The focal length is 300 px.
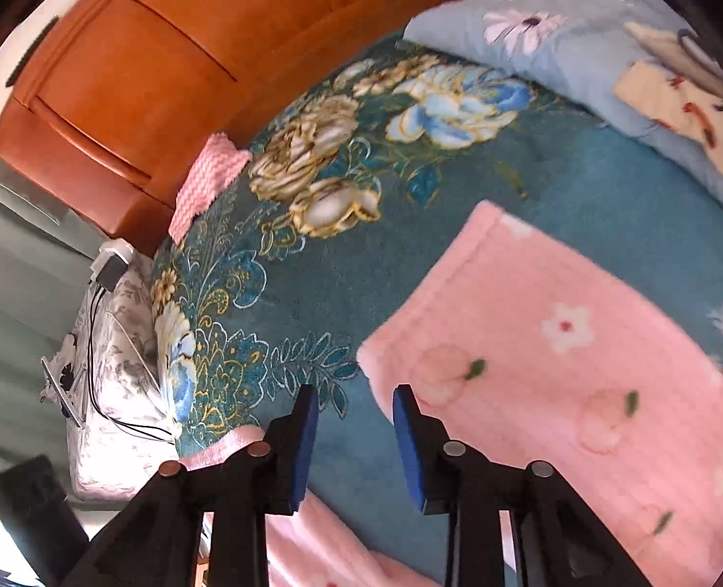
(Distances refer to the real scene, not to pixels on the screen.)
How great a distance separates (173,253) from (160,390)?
252 mm

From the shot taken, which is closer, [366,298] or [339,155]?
[366,298]

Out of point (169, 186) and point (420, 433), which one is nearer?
point (420, 433)

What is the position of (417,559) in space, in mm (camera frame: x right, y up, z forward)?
(40, -179, 139)

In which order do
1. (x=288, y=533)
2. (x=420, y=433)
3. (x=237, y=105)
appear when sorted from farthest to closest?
(x=237, y=105)
(x=288, y=533)
(x=420, y=433)

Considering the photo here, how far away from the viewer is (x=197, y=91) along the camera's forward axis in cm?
41.3

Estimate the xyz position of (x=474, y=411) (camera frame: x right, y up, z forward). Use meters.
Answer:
(0.070, -0.071, 0.164)

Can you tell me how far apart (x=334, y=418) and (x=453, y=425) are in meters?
0.09

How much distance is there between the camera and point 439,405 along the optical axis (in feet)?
0.58

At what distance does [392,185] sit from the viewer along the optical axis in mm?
294

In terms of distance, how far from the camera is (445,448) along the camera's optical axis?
0.07 meters

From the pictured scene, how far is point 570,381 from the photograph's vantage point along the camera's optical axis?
14.2cm

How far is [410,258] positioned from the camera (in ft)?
0.81

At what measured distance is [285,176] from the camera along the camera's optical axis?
394mm

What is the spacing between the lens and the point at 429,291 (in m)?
0.21

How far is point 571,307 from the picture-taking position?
158 mm

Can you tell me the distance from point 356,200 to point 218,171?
1.064 feet

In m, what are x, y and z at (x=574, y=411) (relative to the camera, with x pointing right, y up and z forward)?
(0.128, -0.066, 0.133)

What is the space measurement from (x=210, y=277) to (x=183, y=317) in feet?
0.24

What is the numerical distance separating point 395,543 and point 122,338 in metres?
0.44

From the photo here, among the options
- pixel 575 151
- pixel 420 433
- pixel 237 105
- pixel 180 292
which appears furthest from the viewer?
pixel 237 105

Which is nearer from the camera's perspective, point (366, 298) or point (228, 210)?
point (366, 298)

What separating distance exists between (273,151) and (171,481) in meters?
0.50
